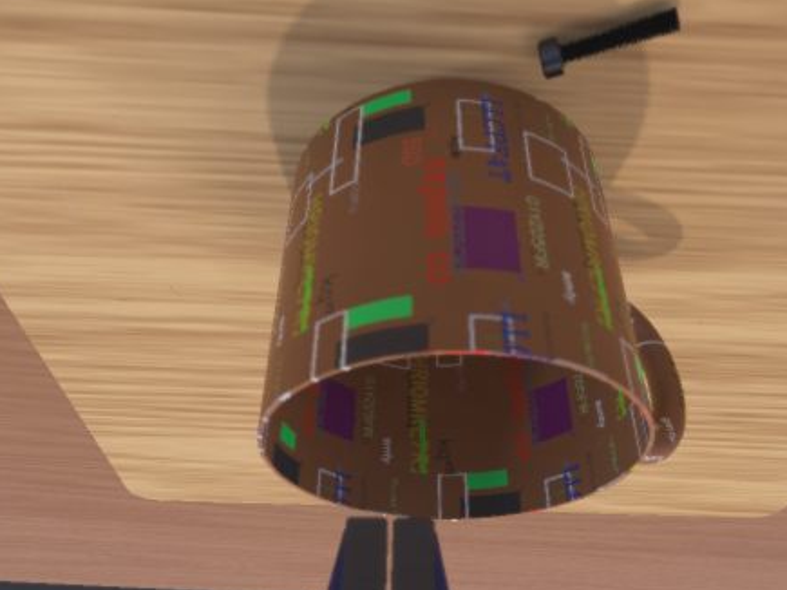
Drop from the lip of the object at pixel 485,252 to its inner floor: 8 centimeters
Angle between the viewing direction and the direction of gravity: 54°
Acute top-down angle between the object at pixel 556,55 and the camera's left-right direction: 22°
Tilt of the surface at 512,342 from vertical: 1°
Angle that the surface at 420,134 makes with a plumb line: 1°
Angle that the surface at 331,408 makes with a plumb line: 0°
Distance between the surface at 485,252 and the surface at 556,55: 5 centimeters
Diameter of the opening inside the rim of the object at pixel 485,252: 9 centimeters
